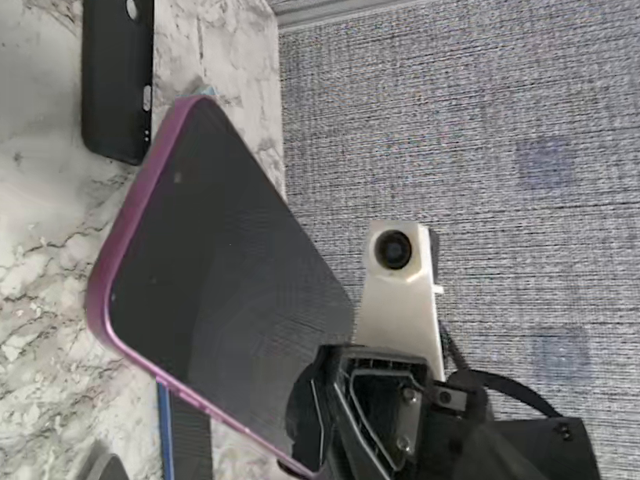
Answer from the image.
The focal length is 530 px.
Point column 303, row 80 appears at a camera distance of 33 inches.
Between point column 233, row 351 and point column 164, row 147, the nearer to the camera turns out to be point column 164, row 147.
Depth-wise, of point column 611, row 346 and point column 418, row 455, the nearer is point column 418, row 455.
Comparing point column 516, row 279 with point column 88, row 78, the nearer to the camera is point column 88, row 78.
A straight line from point column 418, row 455 to point column 303, row 80 would be 26 inches long.
